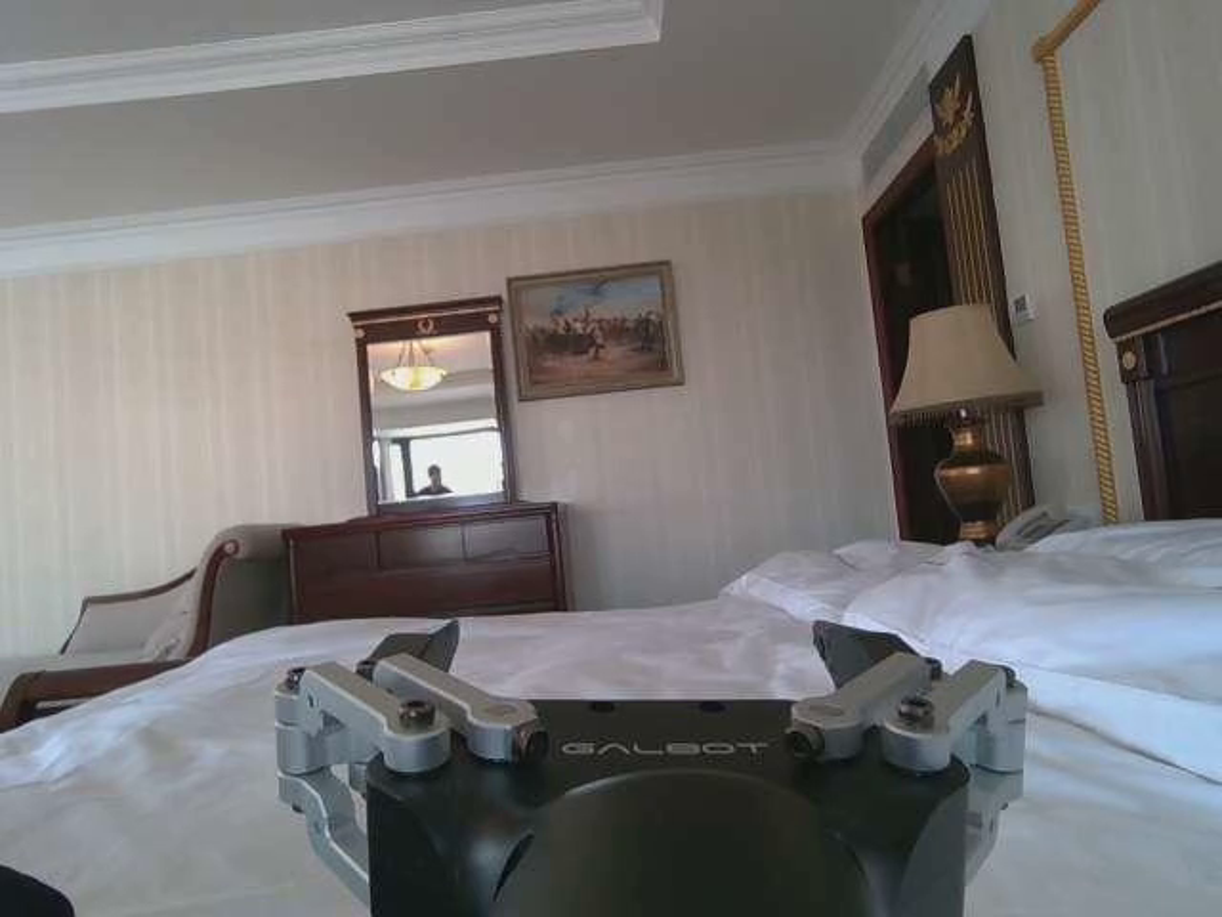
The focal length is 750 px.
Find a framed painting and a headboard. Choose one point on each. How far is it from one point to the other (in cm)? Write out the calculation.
Framed painting: at (596, 333), depth ≈ 358.0 cm
Headboard: at (1165, 329), depth ≈ 164.3 cm
Offset across the image ≈ 131.6 cm
Depth offset = 358.0 - 164.3 = 193.7 cm
Straight-line distance = √(offset across the image² + depth offset²) = √(131.6² + 193.7²) = 234.2 cm
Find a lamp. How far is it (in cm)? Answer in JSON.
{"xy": [961, 377], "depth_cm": 214.8}
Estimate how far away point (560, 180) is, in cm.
363.6
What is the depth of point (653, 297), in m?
3.586
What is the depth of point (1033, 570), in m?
0.772
